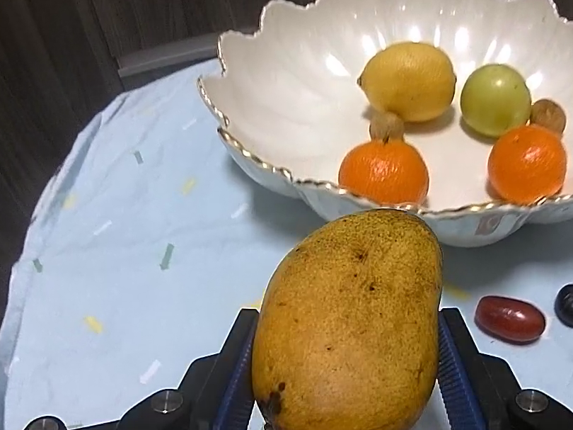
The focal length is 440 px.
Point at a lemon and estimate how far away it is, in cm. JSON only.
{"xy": [409, 79], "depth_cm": 26.4}
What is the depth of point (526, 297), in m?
0.202
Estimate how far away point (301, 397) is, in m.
0.087
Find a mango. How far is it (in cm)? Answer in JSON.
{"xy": [346, 335], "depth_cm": 9.4}
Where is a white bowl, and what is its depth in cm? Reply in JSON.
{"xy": [288, 105], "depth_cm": 30.7}
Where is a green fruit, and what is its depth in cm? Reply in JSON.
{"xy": [496, 95], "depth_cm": 25.5}
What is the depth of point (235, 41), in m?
0.289
